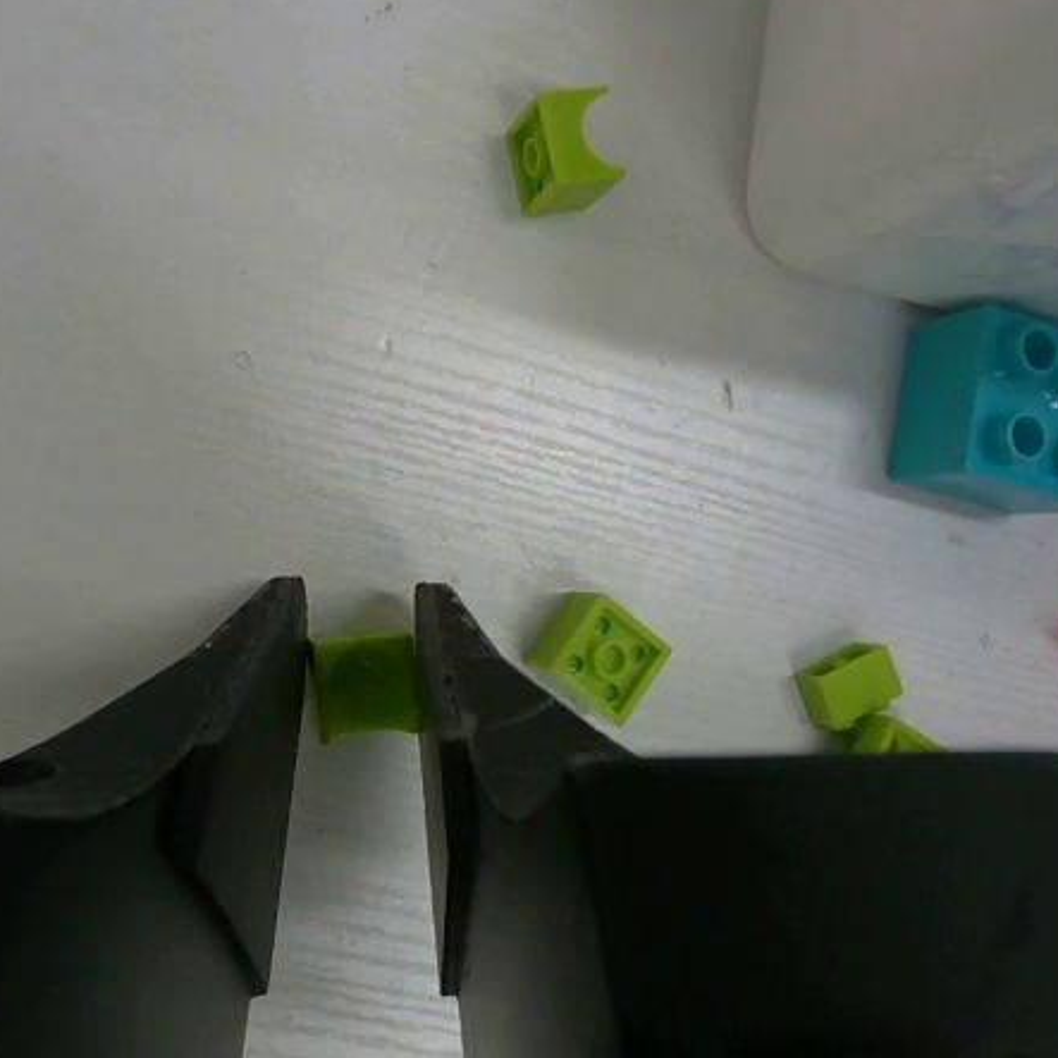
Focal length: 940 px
Operator: If this photo were mirrored by mistake, on which side of the blue brick seen at 1006,407 would the lime-green brick seen at 591,646 appear, right or left?
Robot: Right.
Operator: Rotate this image 180 degrees: would the lime-green brick seen at 591,646 then appear higher than the blue brick seen at 1006,407?
Robot: Yes.
Operator: If the blue brick seen at 1006,407 were pushed sideways toward the image's nearest edge, would it go right or left?
Robot: Right.
Operator: Measuring in pixels up from the bottom edge of the photo, is the blue brick seen at 1006,407 at a lesser height than the lime-green brick seen at 591,646?
Robot: No.
Operator: When sorting by increasing size, is it an error if the lime-green brick seen at 591,646 comes earlier than the blue brick seen at 1006,407?
Robot: No.
